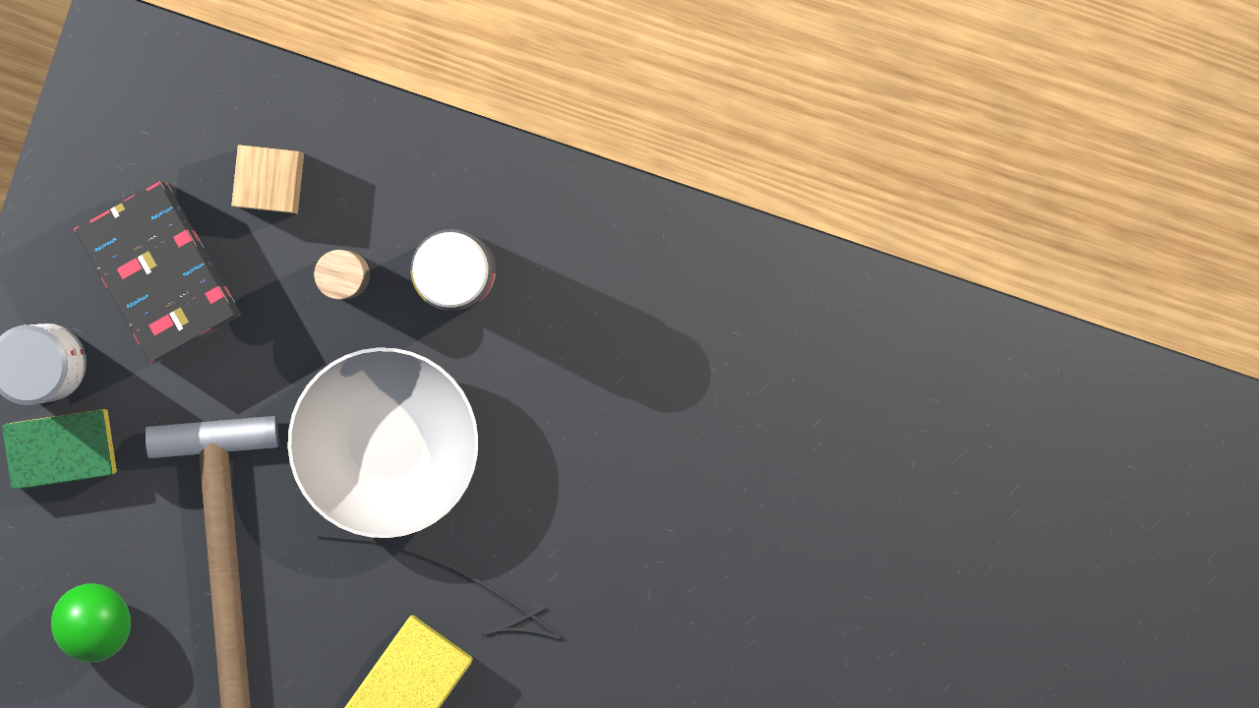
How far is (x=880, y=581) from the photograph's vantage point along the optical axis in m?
3.470

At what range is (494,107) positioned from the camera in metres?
4.181

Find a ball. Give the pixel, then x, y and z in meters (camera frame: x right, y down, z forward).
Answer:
[90, 622], at (-0.451, 0.225, 3.405)

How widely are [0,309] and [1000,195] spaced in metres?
1.169

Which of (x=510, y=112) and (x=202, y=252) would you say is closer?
(x=202, y=252)

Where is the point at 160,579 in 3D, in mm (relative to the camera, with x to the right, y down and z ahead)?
(-400, 193, 3471)

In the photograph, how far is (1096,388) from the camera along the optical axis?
3.467m

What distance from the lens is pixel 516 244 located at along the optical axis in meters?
3.466

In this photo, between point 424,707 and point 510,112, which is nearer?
point 424,707

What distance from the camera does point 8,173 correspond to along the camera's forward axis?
164.70 inches

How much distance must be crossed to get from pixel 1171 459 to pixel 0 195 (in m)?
1.344

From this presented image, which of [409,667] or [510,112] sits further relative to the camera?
[510,112]

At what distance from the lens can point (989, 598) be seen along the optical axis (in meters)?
3.470

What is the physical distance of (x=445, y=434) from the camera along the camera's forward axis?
136.16 inches

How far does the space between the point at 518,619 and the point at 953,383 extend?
0.422 metres

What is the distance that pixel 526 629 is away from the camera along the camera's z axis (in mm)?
3468

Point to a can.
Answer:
(40, 364)

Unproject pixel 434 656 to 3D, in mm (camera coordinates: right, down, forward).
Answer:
(-165, 255, 3438)

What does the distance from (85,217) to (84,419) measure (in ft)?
0.571
